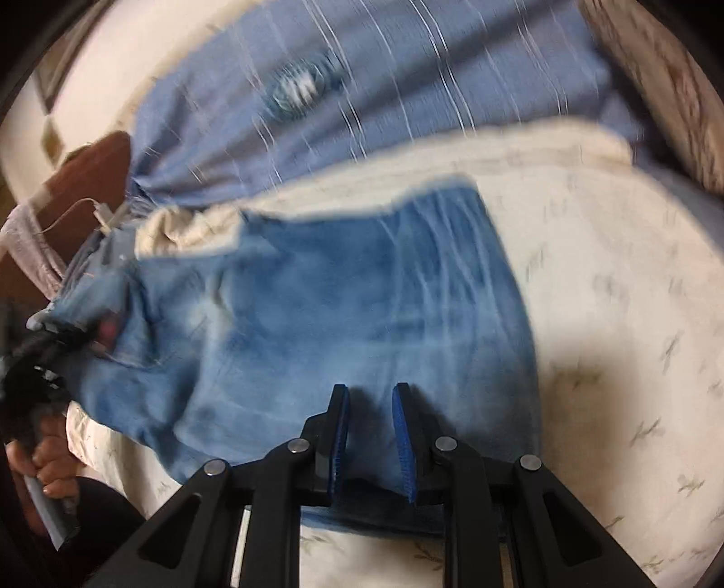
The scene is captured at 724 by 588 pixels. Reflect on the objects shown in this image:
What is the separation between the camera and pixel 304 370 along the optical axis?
14.0 centimetres

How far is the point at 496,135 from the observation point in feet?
0.811

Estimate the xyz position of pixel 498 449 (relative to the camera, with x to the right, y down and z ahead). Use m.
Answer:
(0.046, 0.046, 0.082)

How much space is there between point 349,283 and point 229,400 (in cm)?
10.3

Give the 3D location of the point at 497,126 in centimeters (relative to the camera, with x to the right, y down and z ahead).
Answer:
(17.0, -25.2, 27.0)

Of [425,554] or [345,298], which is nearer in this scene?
[425,554]

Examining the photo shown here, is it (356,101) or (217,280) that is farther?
(356,101)

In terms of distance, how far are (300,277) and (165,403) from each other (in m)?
0.132

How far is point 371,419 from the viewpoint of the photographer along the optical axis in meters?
0.111

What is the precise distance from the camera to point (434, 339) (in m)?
0.113

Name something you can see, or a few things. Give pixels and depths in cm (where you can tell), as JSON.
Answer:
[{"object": "blue jeans", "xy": [344, 308], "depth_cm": 14.5}, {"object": "white cable", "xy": [81, 200]}, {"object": "round crest", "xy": [302, 88], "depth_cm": 31.8}, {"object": "cream leaf-print bedspread", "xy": [611, 317]}]

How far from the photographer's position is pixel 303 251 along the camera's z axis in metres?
0.172

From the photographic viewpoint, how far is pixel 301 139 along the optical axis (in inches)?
14.30

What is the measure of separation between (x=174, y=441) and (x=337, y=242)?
17.5cm

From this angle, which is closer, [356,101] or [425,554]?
[425,554]

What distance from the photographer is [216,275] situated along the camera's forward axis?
0.618 ft

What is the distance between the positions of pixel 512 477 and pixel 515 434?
0.86 inches

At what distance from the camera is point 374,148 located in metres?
0.334
